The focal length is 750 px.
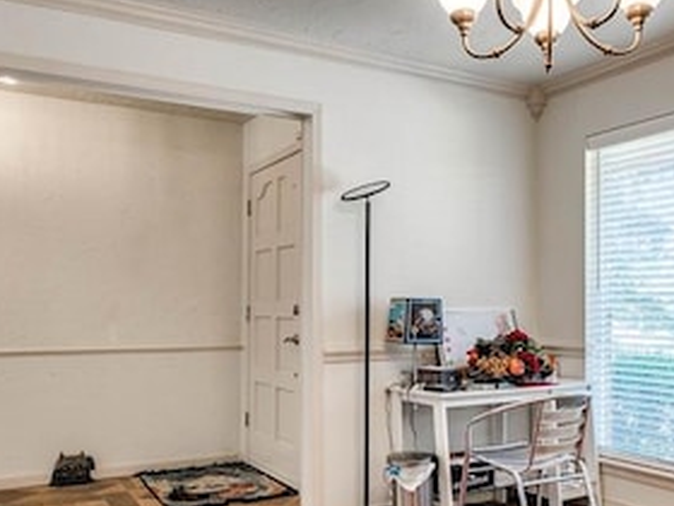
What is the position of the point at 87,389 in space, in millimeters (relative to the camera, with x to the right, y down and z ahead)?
(-1693, 966, 5502)

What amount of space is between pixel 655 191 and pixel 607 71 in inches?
31.4

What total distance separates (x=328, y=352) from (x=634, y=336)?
1.72 meters

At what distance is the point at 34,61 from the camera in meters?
3.57

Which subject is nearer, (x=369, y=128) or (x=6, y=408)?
(x=369, y=128)

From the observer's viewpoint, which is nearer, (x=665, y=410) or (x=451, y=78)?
(x=665, y=410)

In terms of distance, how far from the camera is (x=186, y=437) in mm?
5732

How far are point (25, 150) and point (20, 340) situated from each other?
1.29 metres

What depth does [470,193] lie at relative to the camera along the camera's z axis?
4.56 metres

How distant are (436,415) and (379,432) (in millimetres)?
605

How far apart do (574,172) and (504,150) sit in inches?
18.5

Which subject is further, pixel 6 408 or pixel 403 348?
pixel 6 408

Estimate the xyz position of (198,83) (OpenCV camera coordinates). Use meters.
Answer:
(-0.65, -0.82, 3.87)

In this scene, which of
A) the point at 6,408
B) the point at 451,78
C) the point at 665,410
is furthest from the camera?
the point at 6,408

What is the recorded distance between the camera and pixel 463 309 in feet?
14.5

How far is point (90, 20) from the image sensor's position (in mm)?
3687

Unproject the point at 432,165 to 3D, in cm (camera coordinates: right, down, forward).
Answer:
(59, -51, 446)

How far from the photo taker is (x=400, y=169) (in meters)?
4.36

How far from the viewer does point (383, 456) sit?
4.17 m

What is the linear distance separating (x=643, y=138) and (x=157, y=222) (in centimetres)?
352

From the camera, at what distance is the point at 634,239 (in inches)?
160

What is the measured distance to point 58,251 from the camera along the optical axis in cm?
555

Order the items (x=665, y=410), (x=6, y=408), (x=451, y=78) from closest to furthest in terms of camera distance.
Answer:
(x=665, y=410) < (x=451, y=78) < (x=6, y=408)
